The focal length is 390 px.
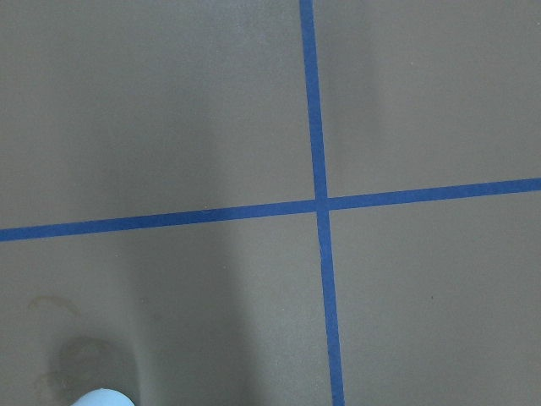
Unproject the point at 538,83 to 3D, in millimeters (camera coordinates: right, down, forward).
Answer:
(208, -92, 301)

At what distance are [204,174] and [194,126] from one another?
39 millimetres

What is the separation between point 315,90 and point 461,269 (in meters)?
0.18

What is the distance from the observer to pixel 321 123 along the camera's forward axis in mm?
306

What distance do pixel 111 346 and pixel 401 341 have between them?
241 mm

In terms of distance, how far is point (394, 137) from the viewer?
30.7cm

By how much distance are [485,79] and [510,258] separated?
0.472 feet

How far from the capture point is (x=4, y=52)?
1.001 ft

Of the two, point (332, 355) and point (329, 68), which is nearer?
point (329, 68)

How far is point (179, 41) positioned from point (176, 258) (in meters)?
0.17

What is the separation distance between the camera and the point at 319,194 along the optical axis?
1.022 ft

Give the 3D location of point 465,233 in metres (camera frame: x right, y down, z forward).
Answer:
(0.156, 0.025, 0.313)

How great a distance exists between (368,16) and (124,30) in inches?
7.44

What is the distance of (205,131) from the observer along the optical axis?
12.14 inches

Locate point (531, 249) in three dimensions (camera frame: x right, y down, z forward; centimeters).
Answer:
(21.0, 3.9, 31.3)

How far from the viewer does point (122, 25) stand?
302 millimetres

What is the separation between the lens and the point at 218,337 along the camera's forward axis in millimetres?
323

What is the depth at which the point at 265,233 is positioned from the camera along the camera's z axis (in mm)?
315

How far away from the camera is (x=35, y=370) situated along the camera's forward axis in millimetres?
328
